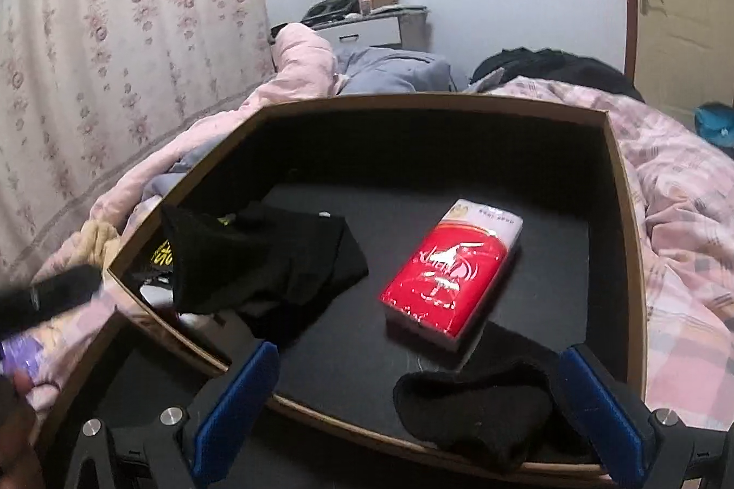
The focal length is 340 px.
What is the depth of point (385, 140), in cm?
28.1
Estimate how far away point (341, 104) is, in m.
0.266
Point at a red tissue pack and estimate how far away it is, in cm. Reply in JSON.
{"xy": [435, 294], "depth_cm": 18.6}
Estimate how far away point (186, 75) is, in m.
1.196
